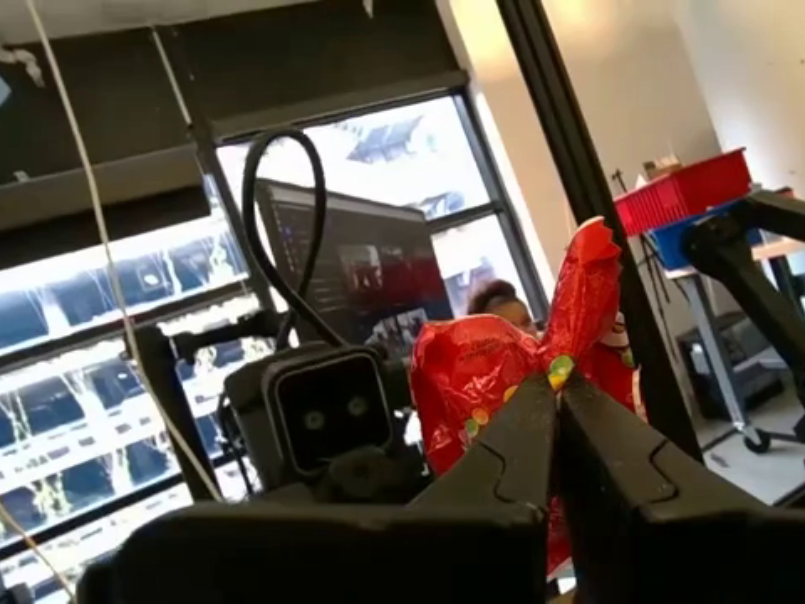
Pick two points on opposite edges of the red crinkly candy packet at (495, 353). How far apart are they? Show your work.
Real size: about 5.0 cm
Opposite edges: (411, 382), (618, 313)
Size in the image = sqrt((618 - 411)^2 + (382 - 313)^2) = 218 px
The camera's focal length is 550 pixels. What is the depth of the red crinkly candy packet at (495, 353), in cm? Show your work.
Depth = focal length * real size / size in the image = 550 * 5.0 / 218 = 12.6 cm
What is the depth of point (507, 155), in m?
3.44
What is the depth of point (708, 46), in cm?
303.4
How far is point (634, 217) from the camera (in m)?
2.66
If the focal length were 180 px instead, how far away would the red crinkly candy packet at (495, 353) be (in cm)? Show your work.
Depth = focal length * real size / size in the image = 180 * 5.0 / 218 = 4.1 cm
